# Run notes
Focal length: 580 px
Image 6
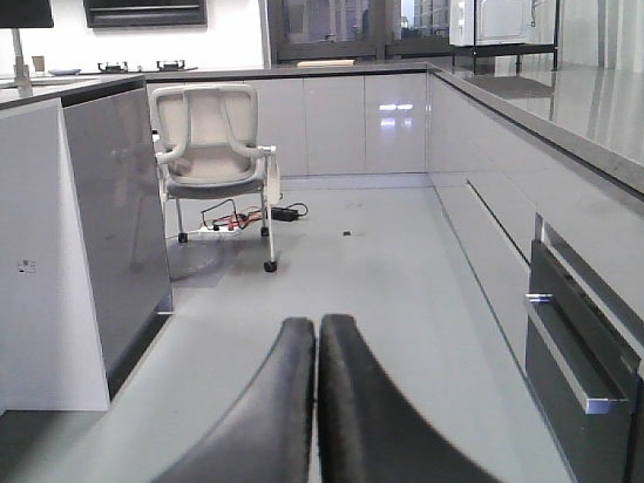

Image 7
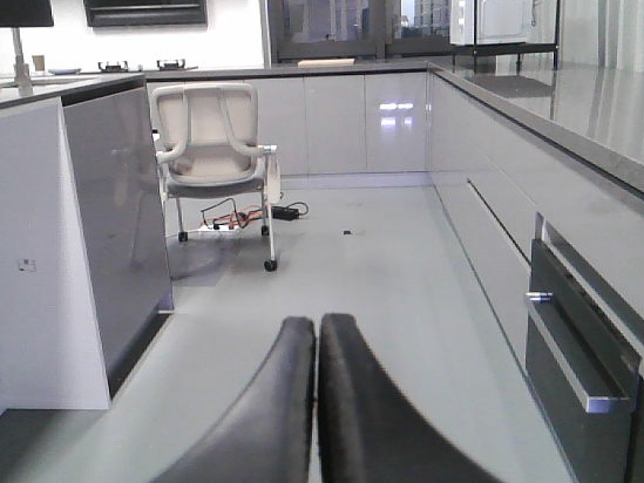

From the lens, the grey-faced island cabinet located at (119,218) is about 180 centimeters away.
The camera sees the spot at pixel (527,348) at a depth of 162 centimeters.
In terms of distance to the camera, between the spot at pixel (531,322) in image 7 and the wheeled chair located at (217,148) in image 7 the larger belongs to the wheeled chair located at (217,148) in image 7.
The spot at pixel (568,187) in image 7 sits 115 centimeters from the camera.
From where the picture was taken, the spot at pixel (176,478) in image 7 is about 7 centimeters away.
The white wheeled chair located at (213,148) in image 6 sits 247 centimeters from the camera.
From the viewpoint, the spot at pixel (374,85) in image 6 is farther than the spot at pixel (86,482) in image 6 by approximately 223 centimeters.
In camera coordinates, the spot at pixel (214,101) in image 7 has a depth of 236 centimeters.
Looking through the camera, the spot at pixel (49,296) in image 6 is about 162 centimeters away.
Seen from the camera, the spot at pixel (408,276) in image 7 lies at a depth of 251 centimeters.
